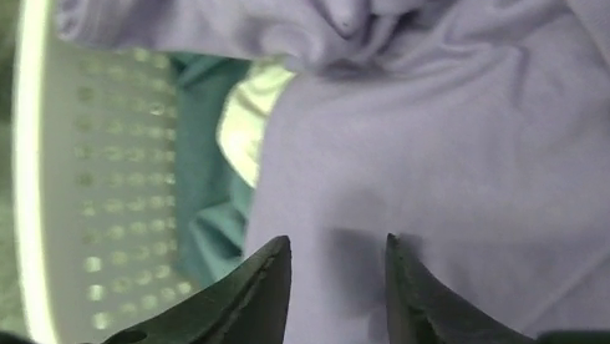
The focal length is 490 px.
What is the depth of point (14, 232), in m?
0.29
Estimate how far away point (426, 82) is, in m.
0.15
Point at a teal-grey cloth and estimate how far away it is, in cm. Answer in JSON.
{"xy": [212, 196], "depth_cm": 22.9}
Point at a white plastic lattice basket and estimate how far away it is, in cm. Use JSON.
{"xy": [96, 112], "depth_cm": 20.1}
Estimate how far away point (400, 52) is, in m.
0.15
